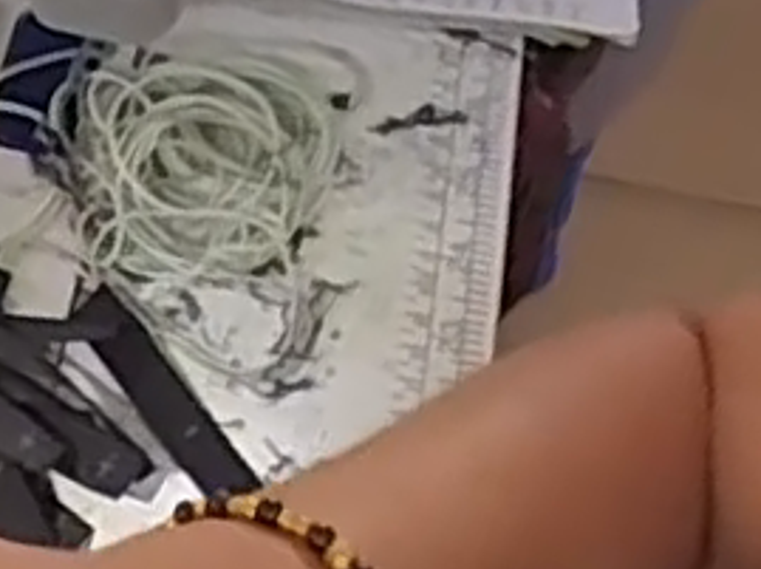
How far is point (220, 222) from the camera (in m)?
0.459
